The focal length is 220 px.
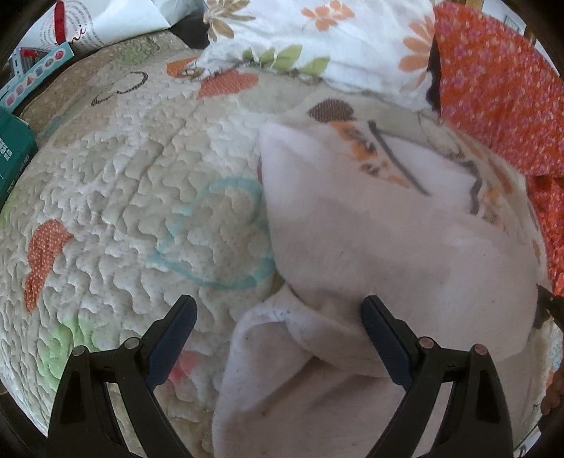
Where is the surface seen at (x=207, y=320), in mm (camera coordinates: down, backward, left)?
(52, -121, 44)

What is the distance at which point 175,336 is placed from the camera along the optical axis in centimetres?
8.1

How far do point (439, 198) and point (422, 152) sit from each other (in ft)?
0.257

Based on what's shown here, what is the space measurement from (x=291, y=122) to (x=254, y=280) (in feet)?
0.589

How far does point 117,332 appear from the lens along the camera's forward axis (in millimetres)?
102

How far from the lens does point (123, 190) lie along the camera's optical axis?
0.154 m

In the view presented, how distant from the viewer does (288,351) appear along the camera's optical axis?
0.107 metres

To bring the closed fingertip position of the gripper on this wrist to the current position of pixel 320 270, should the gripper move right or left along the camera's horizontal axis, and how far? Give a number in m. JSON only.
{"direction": "right", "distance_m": 0.025}

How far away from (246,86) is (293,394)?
33.1 centimetres

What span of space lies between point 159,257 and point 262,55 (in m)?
0.322

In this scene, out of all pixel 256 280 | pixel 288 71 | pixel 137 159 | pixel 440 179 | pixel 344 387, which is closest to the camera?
pixel 344 387

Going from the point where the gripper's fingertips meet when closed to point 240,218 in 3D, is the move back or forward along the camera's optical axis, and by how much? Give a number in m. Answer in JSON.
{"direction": "forward", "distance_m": 0.030}

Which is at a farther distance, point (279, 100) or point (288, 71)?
point (288, 71)

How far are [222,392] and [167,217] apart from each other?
0.423 feet

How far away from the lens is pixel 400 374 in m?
0.061

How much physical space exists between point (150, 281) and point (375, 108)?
0.342 meters

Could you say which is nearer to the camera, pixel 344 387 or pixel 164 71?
pixel 344 387

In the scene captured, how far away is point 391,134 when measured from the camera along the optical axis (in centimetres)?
23.2

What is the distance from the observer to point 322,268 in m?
0.126

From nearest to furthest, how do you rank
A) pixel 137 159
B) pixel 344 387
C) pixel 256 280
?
pixel 344 387 < pixel 256 280 < pixel 137 159

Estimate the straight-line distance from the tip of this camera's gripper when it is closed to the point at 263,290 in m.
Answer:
0.011

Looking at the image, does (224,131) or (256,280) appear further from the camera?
(224,131)

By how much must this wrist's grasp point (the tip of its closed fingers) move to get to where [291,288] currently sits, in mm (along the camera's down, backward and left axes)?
(-4, 5, -7)

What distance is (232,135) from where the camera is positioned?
0.662 ft

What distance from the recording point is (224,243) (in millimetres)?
149

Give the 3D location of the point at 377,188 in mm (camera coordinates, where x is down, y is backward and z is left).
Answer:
(-40, -168, -83)

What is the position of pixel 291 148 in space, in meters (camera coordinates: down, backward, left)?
(-0.070, -0.163, -0.010)
